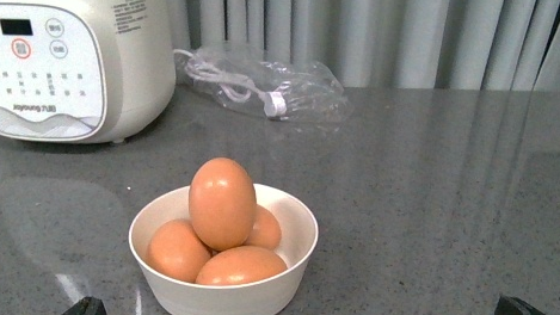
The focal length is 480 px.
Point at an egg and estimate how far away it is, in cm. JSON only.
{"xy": [222, 192], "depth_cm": 28.3}
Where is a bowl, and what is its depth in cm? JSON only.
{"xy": [248, 304], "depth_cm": 27.0}
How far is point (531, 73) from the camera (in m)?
0.693
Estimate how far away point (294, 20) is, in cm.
68.3
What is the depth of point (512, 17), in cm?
65.5
